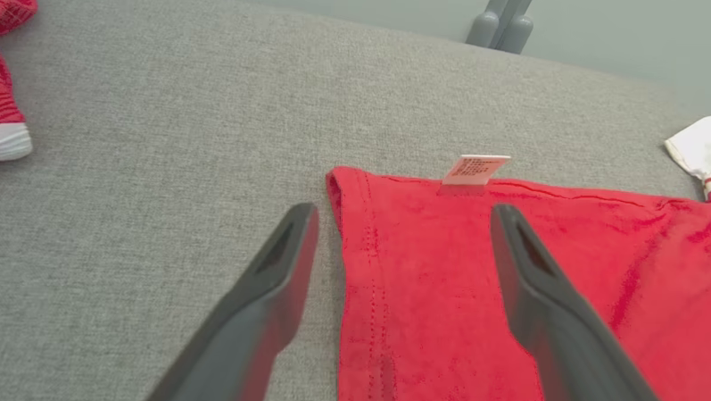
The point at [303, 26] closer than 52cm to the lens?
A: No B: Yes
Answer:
B: Yes
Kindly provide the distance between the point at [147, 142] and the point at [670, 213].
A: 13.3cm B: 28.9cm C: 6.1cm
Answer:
B: 28.9cm
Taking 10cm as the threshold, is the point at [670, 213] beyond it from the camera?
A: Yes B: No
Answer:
A: Yes
